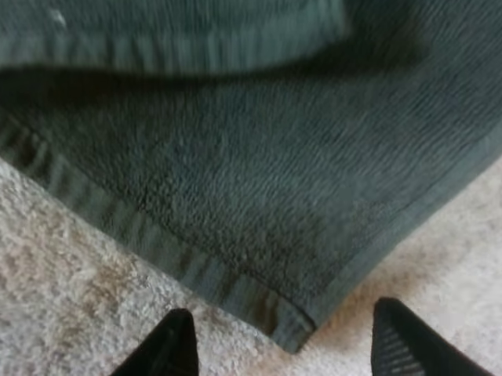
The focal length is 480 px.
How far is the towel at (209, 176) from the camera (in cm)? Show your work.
True size: about 14.8 cm
Edge pixels: (27, 176), (476, 176)
Size in pixels = 476 - 27 = 449 px
Depth = focal length * true size / size in pixels = 480 * 14.8 / 449 = 15.8 cm
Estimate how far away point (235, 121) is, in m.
0.16
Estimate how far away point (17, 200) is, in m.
0.15
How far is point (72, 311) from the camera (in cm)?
16.1
